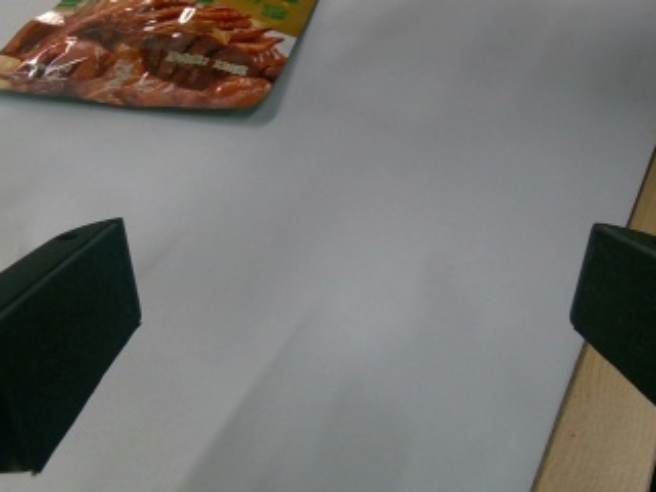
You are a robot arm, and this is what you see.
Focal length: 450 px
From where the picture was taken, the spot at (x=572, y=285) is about 16 cm away.
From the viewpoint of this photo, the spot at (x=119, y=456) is 13 cm away.
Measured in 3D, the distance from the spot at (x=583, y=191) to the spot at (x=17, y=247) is 23 cm.
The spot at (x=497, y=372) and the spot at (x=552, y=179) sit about 10 cm from each other.
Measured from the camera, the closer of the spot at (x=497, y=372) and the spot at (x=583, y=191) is the spot at (x=497, y=372).
